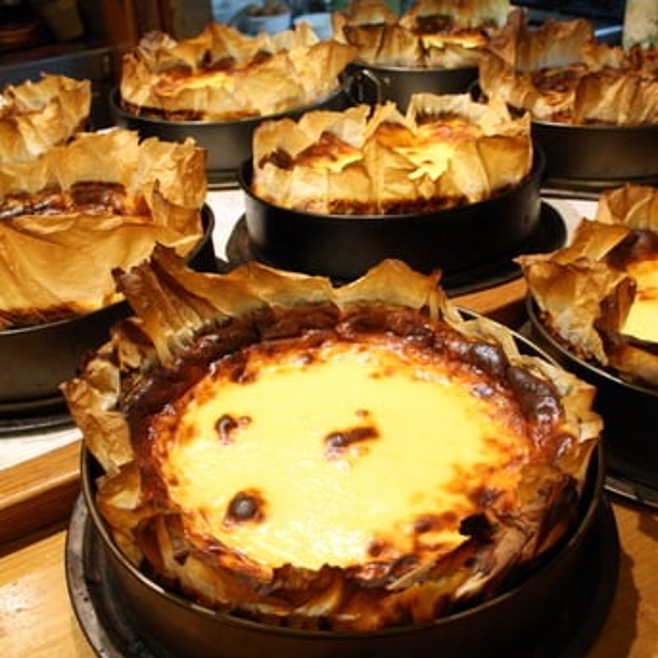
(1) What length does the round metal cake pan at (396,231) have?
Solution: 21.8 centimeters
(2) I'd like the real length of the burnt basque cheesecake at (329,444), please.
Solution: 30.4 centimeters
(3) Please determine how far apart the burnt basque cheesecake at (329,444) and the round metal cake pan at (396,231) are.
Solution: 26.1 centimeters
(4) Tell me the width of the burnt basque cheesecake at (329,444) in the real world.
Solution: 21.3 centimeters
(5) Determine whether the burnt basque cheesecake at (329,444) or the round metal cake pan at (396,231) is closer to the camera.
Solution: The burnt basque cheesecake
